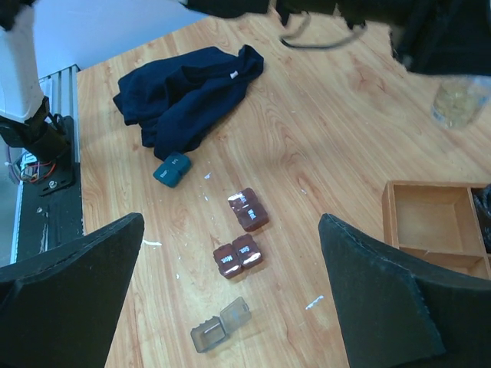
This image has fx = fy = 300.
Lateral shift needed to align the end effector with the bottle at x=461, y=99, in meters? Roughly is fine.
0.26 meters right.
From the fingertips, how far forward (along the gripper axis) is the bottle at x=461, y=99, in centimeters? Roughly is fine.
21 centimeters.
